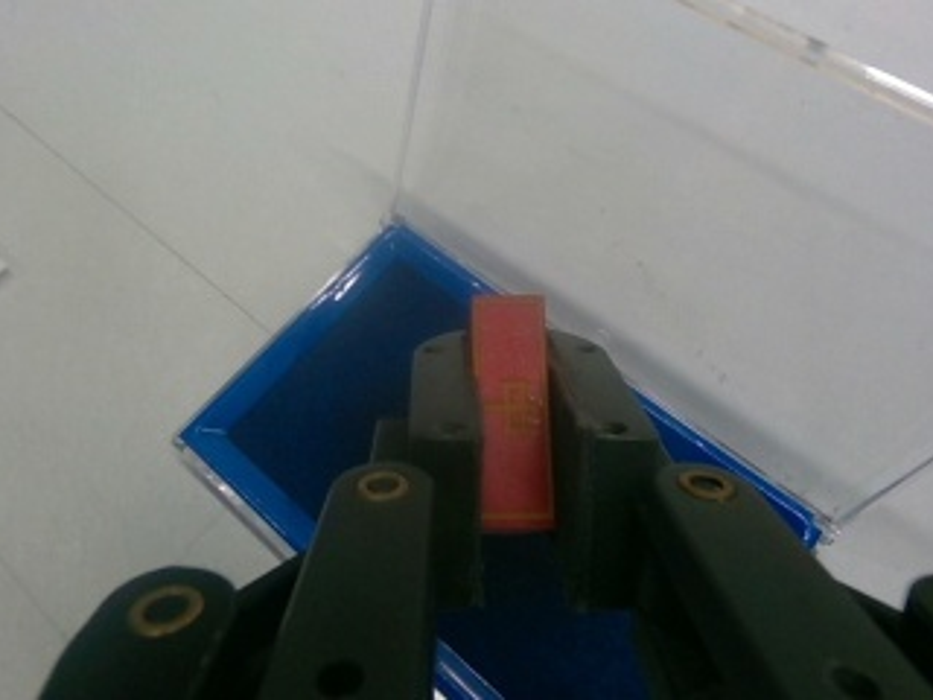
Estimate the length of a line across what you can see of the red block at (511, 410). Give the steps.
Actual size ≈ 3.6 cm
Endpoints: (507, 295), (516, 531)
Size in the image = √((516 - 507)² + (531 - 295)²) = 236 px
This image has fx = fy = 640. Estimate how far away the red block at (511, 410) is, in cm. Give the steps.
Distance from the camera = focal length · actual size / size in the image = 640 · 3.6 / 236 = 9.8 cm
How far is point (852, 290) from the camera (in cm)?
18.3
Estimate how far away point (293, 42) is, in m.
0.236
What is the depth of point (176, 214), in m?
0.207
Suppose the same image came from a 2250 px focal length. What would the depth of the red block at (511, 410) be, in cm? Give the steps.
Distance from the camera = focal length · actual size / size in the image = 2250 · 3.6 / 236 = 34.3 cm
